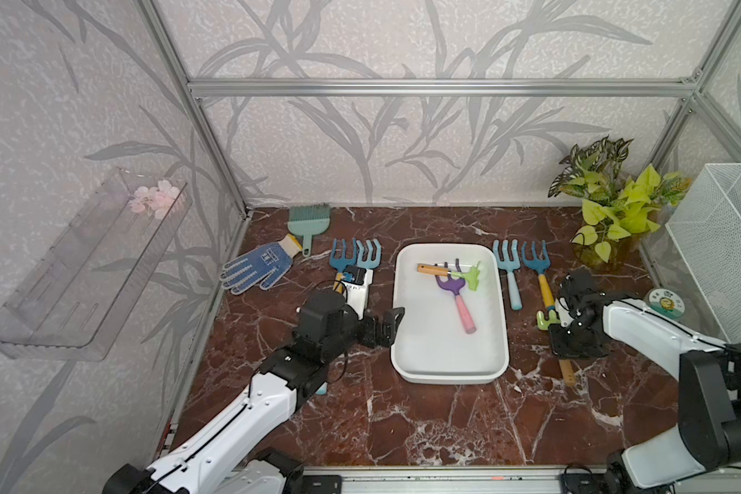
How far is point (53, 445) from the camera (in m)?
0.636
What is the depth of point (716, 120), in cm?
88.7
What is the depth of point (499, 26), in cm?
88.0
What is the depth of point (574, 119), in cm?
105.9
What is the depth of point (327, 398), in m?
0.868
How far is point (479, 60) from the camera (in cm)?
93.6
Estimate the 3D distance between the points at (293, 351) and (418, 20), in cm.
70.8
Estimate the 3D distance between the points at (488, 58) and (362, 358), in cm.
74.3
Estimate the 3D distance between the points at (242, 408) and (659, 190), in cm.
92.0
